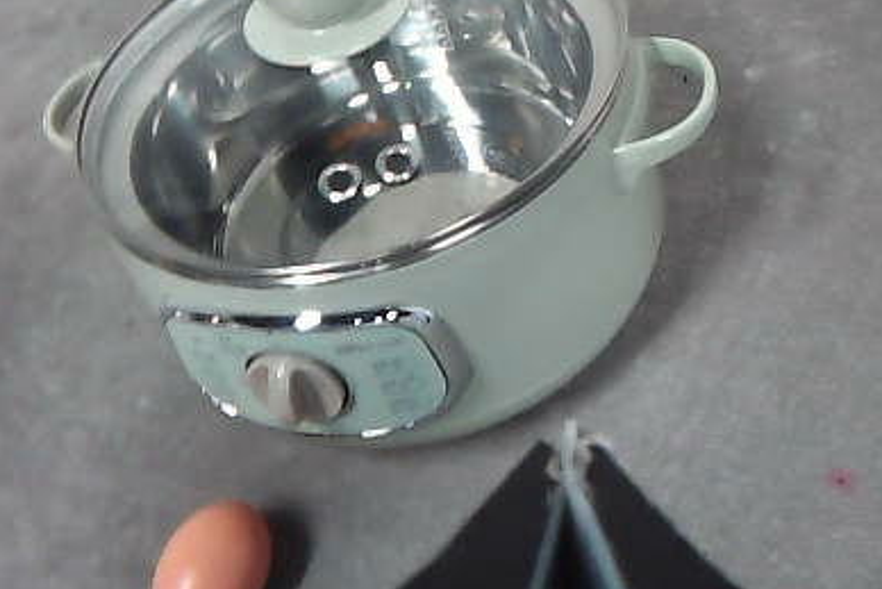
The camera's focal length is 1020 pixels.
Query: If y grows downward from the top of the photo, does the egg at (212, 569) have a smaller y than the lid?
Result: no
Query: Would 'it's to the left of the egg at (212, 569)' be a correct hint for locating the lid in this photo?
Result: no
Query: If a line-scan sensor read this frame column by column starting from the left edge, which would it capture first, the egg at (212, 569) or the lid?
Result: the egg
